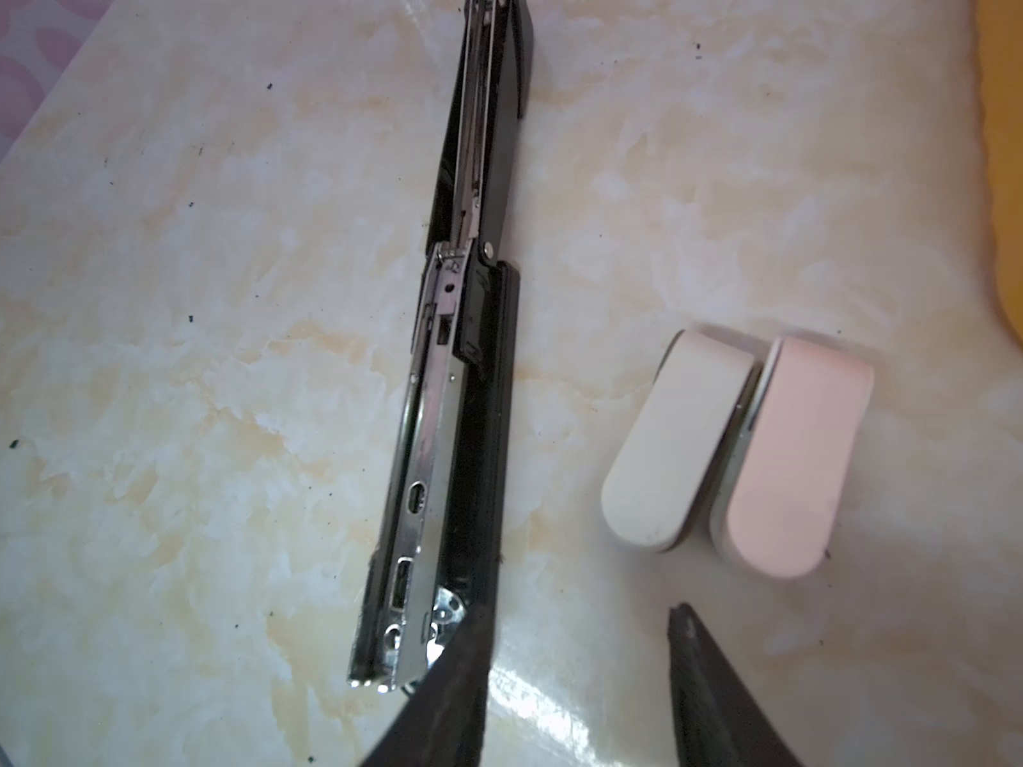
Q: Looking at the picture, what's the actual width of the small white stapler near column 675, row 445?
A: 2.2 centimeters.
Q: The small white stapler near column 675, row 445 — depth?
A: 11.3 centimeters.
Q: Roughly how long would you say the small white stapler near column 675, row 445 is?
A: 5.9 centimeters.
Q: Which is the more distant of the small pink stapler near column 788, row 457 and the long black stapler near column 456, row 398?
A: The long black stapler.
